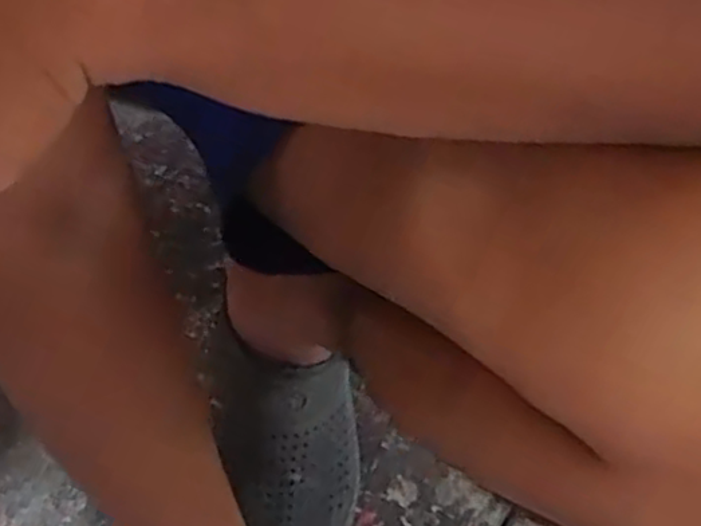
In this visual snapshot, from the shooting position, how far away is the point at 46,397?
37.2cm

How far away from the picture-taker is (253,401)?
0.533m

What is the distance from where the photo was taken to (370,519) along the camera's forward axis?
1.954 ft

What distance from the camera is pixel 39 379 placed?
0.370 meters

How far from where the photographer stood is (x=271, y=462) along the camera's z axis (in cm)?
53.7

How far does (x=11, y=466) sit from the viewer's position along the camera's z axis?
21.39 inches

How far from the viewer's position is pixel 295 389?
54.9 cm

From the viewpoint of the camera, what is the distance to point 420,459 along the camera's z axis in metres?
0.615
